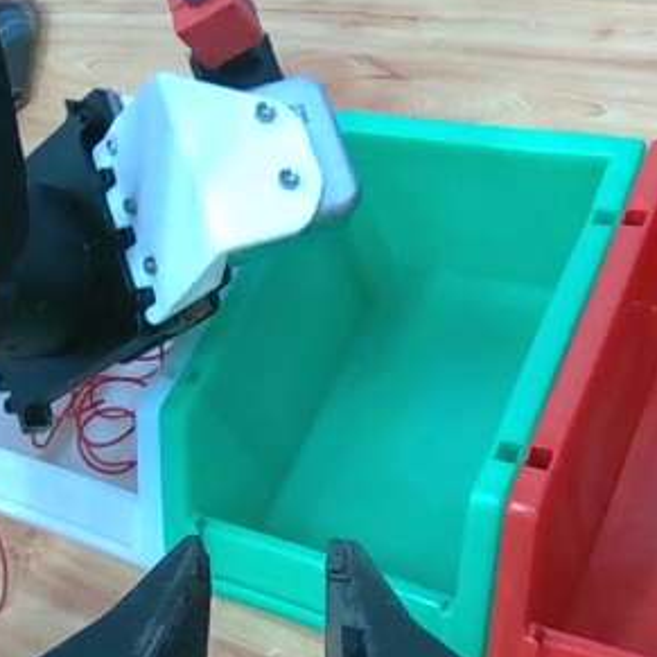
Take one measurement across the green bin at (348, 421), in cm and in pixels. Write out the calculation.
Actual span ≈ 18.2 cm
Edges: (295, 620), (452, 126)
Span in pixels = √((452 − 295)² + (620 − 126)²) = 518 px
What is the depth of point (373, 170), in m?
0.38
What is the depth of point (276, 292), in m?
0.35
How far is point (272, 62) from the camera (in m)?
0.27
